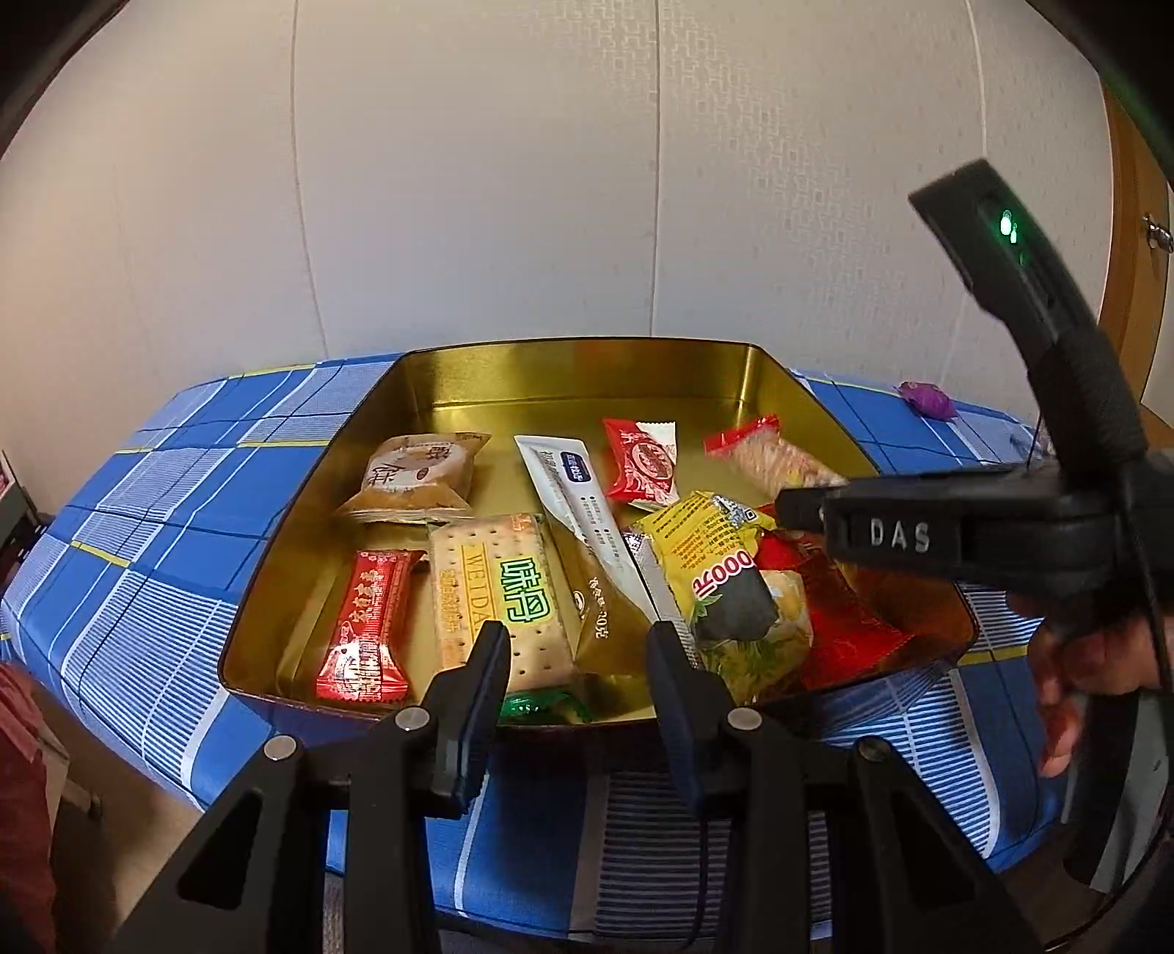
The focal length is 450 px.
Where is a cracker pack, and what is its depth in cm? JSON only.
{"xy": [500, 595], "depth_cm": 17.2}
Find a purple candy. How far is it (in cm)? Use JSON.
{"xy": [927, 398], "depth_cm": 33.7}
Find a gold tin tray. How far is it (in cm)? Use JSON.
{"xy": [573, 375], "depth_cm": 32.9}
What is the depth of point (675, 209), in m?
0.355
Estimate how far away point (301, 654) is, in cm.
16.3
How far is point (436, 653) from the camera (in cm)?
16.7
